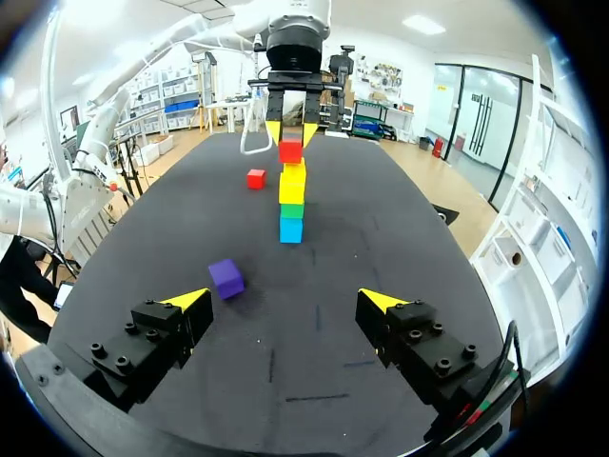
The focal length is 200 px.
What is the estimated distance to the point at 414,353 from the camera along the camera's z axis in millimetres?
46

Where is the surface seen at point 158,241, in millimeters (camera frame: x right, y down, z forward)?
(-210, 31, 266)

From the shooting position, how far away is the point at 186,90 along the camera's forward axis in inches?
127.61

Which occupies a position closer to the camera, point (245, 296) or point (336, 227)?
point (245, 296)

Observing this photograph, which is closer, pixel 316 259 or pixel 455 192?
pixel 316 259

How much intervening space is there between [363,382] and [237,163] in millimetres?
510

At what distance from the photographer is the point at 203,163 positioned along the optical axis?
490 millimetres

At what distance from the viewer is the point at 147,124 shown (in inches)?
135.08

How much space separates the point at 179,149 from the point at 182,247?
10.482ft

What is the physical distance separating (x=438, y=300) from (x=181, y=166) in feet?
2.069

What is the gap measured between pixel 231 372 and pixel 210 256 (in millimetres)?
155

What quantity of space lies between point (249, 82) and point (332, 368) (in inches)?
14.39

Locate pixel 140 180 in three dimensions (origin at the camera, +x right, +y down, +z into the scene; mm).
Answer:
(-1908, -522, 1971)

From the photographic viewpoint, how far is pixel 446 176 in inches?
95.60

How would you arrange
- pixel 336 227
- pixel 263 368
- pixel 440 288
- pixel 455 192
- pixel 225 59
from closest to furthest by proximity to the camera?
pixel 263 368 → pixel 440 288 → pixel 336 227 → pixel 455 192 → pixel 225 59

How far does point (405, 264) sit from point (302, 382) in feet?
0.690

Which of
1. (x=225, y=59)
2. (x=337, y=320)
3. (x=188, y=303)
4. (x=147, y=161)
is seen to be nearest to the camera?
(x=188, y=303)

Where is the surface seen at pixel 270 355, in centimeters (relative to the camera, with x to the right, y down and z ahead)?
(-2.0, 12.7, 16.0)

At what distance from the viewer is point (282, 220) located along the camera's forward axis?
269 mm

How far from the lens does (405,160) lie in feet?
8.832

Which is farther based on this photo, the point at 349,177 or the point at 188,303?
the point at 349,177

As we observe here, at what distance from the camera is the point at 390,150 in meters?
2.962

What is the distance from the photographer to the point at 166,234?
0.915 feet
